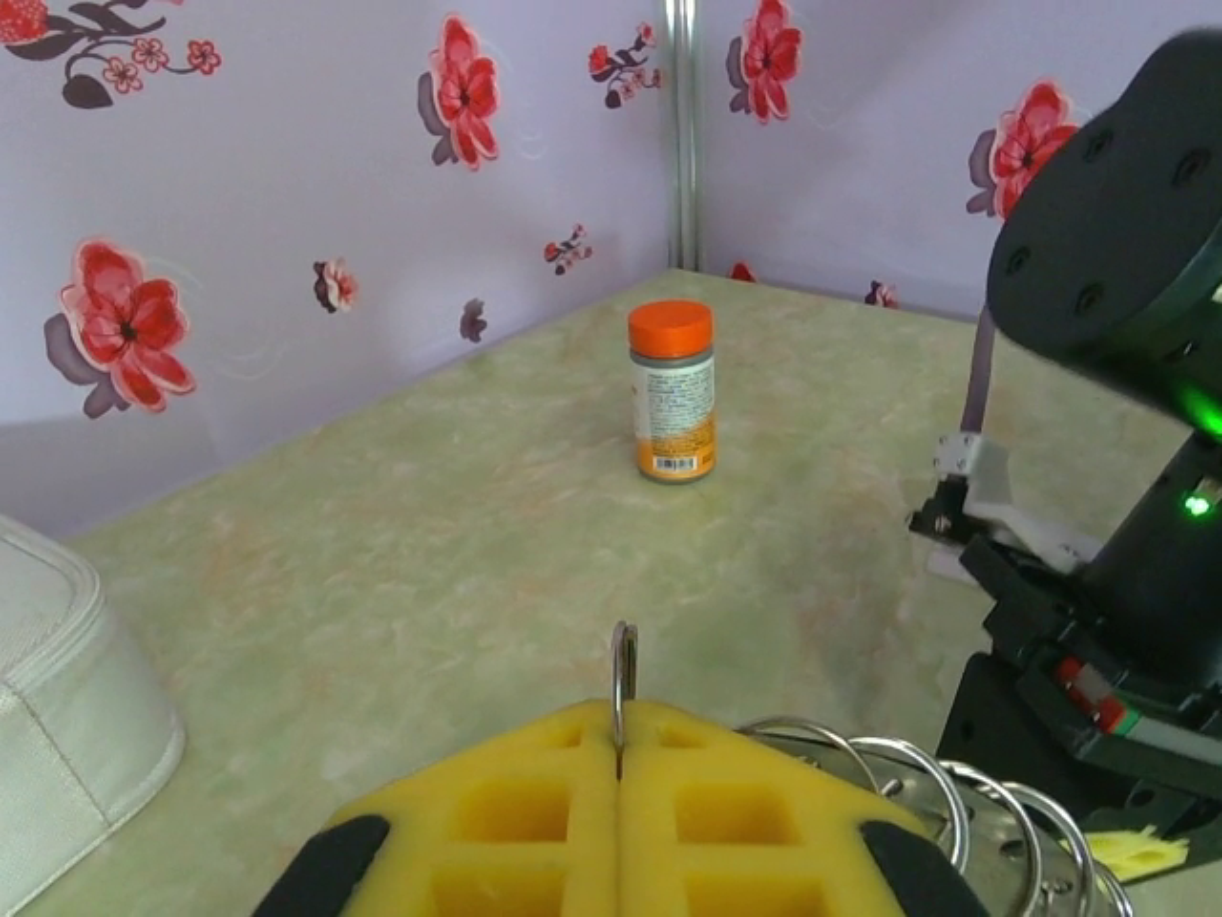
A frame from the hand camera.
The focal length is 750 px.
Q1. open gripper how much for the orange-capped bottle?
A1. Around 2.0 in

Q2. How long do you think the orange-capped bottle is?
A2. Around 4.5 in

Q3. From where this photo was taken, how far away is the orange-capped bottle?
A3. Around 17.3 in

